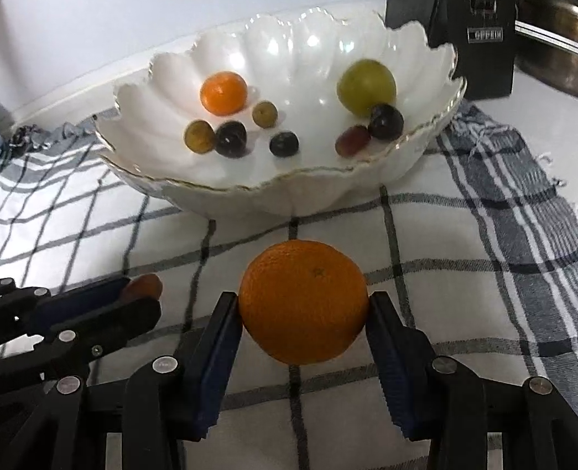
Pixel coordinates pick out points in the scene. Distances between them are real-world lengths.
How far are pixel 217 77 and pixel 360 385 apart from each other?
0.909 ft

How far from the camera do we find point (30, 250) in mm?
252

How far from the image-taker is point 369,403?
0.464 feet

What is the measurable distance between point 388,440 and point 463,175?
0.180m

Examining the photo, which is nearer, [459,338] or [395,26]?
[459,338]

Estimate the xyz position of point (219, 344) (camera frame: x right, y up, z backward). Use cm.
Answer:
(-2.0, -3.1, -9.2)

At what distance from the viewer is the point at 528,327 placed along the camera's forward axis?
0.143 metres

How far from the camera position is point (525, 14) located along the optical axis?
0.247 metres

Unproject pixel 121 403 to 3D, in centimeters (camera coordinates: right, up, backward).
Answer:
(-4.2, -4.3, -7.1)

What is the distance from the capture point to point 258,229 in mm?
221

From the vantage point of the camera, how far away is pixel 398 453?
123 mm

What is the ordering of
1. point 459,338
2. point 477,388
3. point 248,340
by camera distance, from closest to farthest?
point 477,388 → point 459,338 → point 248,340

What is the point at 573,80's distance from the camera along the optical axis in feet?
0.823

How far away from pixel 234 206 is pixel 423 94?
0.164 meters

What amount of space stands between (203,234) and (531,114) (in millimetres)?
313

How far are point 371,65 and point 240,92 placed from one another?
0.123 meters

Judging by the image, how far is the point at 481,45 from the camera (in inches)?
9.25

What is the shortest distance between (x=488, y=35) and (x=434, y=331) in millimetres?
259

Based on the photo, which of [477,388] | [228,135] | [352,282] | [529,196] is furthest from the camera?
[228,135]

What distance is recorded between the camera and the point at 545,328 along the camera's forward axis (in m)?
0.139

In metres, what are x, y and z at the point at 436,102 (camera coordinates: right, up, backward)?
(0.096, 0.085, -0.196)

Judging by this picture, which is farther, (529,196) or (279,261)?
(529,196)

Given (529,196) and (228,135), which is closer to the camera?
(529,196)
